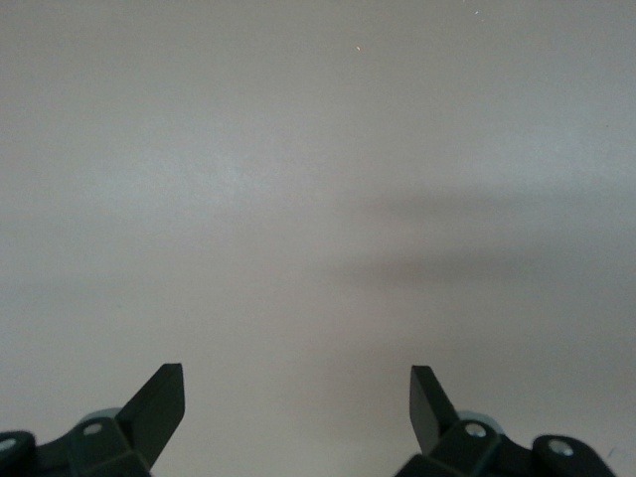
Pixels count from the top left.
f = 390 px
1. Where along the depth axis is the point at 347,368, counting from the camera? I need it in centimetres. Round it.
57
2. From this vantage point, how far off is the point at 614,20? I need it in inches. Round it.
19
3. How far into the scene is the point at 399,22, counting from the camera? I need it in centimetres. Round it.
49
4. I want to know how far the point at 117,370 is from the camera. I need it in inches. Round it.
23
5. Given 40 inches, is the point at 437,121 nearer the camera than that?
yep
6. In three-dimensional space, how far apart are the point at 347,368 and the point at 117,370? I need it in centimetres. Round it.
35
